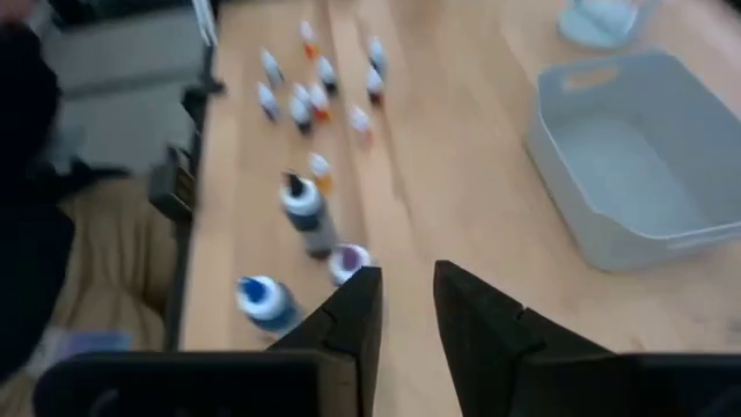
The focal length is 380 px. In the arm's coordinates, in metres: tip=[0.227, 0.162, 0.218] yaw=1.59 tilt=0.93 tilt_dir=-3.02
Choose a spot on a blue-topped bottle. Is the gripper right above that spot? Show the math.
Blue-topped bottle: pixel (266, 301)
Going straight down, the gripper lands at: (425, 385)
Offset right in the image ≈ -0.102 m
Offset up in the image ≈ 0.041 m
Image right, in the arm's axes = (cos(yaw), sin(yaw)) = (cos(1.59), sin(1.59)) = (-0.019, 1.000)
Image up, in the arm's axes = (-sin(yaw), cos(yaw)) = (-1.000, -0.019)
Move = offset right × image right + offset up × image up = -0.102 × (-0.019, 1.000) + 0.041 × (-1.000, -0.019) = (-0.039, -0.103) m
New position = tip + move = (0.227, 0.162) + (-0.039, -0.103) = (0.188, 0.059) m
Length of the move = √((-0.039)² + (-0.103)²) = 0.110 m
Lined up (within 0.02 m)? 0.110 ≥ 0.02, so no
